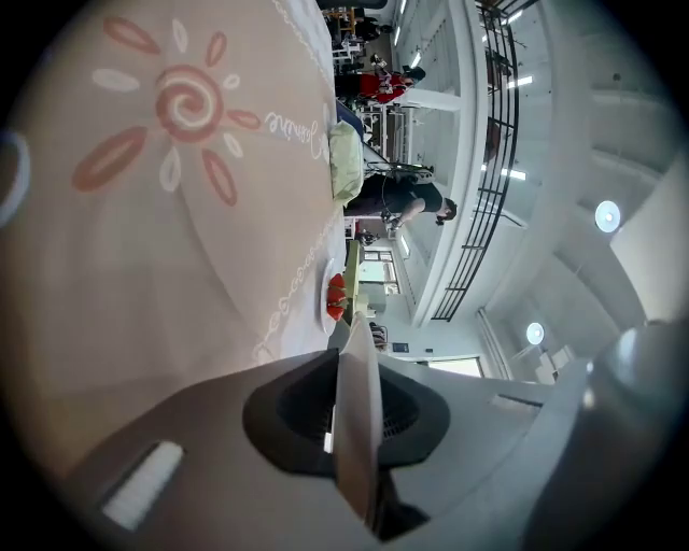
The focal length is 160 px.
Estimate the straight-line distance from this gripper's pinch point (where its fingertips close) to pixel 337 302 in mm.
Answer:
189

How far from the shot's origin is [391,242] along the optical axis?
235.47 inches

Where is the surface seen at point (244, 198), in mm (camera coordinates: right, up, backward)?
(-63, 47, -88)

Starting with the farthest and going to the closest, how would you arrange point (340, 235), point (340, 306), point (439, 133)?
point (439, 133) → point (340, 235) → point (340, 306)

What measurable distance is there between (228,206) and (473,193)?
11.442 feet

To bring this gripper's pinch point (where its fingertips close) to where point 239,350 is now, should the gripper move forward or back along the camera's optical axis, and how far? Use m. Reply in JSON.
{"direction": "back", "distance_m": 0.025}

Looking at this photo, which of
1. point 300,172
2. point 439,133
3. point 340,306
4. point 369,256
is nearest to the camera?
point 300,172

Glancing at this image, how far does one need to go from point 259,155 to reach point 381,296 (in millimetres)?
5298

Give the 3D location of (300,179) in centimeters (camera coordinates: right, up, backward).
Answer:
(-5.1, 10.8, -17.0)

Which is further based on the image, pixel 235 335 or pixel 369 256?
pixel 369 256

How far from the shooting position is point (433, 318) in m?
4.533

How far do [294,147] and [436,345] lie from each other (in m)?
5.036

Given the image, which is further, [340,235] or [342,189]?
[340,235]

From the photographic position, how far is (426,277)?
3665mm

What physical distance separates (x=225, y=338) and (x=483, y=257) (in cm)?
458.9

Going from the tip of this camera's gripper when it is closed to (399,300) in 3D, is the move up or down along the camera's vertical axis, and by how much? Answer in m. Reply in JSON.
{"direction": "down", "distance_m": 0.877}

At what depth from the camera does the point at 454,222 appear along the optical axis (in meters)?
2.707

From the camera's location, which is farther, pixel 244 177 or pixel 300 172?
pixel 300 172

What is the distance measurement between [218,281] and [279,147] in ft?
0.406

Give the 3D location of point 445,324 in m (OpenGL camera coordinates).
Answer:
(3.027, -1.567, -4.339)

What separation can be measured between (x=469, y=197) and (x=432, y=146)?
150.9 centimetres

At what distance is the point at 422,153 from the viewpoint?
3148 mm

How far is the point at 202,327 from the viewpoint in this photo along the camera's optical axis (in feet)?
0.202

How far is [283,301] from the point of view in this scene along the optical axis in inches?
5.74

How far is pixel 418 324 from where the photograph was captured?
4547 millimetres

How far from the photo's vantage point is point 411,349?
3936mm

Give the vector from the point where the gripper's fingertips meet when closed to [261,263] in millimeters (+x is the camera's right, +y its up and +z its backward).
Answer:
(-69, 60, -1)
